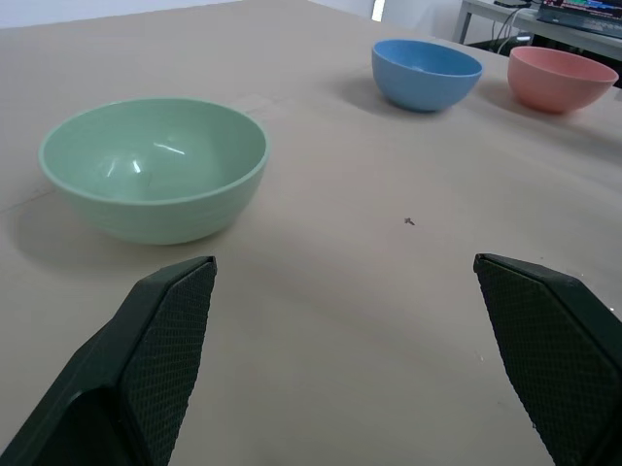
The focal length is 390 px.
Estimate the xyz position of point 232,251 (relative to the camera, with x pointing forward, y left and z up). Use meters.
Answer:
(0.246, 0.050, -0.011)

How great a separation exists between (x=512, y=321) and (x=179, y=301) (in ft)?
0.238

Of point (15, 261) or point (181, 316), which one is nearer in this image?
point (181, 316)

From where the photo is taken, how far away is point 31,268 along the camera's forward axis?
219 millimetres

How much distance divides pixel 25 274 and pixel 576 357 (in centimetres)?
25.8

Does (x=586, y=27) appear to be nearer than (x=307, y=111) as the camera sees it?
No

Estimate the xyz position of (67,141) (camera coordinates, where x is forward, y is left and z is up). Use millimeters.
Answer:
(242, 156, 60)

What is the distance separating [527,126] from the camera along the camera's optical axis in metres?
0.467

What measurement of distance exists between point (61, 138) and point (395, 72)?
32.0 centimetres

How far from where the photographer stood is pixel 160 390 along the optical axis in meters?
0.067

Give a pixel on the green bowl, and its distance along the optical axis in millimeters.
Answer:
[155, 164], 295 millimeters

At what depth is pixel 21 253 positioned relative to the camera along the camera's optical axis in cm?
22.6

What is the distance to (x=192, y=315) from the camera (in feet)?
0.279

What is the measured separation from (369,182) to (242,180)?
14.9 cm

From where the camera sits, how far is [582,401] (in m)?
0.065

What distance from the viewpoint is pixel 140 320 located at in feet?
0.215

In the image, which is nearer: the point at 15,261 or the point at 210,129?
the point at 15,261

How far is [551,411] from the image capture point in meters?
0.072
